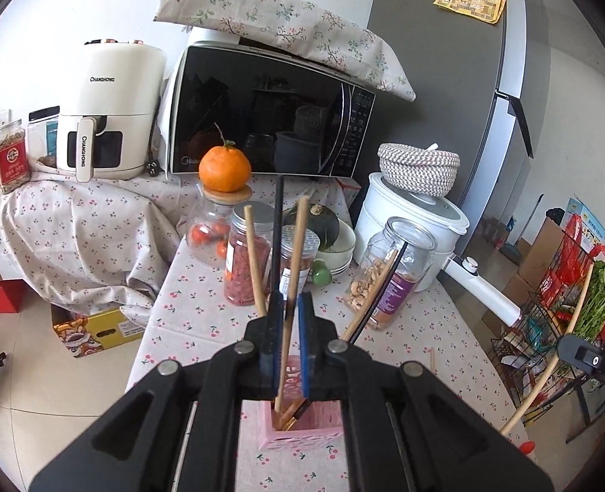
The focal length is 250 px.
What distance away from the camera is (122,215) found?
0.366 metres

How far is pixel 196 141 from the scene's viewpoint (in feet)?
1.247

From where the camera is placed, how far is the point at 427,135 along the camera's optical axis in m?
0.581

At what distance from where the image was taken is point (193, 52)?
0.909ft

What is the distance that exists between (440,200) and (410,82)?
40.7 cm

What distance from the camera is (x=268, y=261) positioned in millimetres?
327

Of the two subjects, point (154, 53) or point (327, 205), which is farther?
point (327, 205)

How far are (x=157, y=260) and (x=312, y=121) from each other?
0.441 meters

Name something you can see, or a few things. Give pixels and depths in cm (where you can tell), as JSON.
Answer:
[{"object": "microwave", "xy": [262, 119], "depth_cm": 42.3}, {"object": "nut jar", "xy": [400, 288], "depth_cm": 32.4}, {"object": "wooden chopstick", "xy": [292, 275]}, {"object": "pink utensil holder", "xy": [302, 430]}, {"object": "table", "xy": [207, 306], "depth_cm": 32.8}]

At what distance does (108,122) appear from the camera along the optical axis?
0.301m

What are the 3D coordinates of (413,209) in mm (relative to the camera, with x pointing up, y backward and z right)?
(58, -372, 184)

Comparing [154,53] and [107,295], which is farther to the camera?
[107,295]

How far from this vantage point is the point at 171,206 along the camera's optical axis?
17.50 inches

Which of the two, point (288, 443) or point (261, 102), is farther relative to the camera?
point (261, 102)

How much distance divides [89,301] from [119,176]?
293 millimetres

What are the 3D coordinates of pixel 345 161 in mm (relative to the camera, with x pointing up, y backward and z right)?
(211, -580, 109)

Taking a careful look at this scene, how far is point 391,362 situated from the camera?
1.064ft

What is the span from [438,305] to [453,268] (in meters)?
0.095
